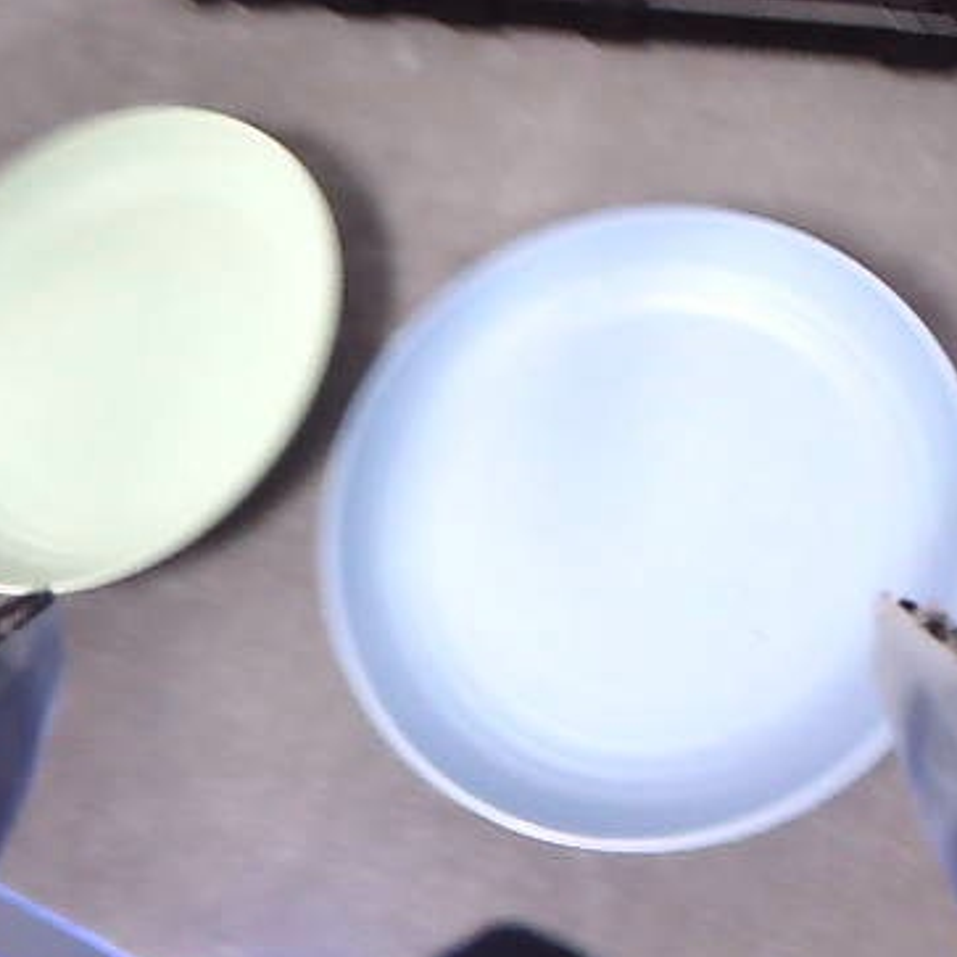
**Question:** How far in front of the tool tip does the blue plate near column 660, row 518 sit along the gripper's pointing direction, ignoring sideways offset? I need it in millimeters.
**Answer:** roughly 222 mm

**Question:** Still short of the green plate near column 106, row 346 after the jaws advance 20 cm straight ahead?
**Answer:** yes

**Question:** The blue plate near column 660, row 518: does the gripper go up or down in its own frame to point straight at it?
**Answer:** down

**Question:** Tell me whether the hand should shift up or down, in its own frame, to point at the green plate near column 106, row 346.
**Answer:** down

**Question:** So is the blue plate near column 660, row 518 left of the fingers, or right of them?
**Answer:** right

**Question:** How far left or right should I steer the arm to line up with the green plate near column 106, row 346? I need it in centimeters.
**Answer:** left by 15.5 cm

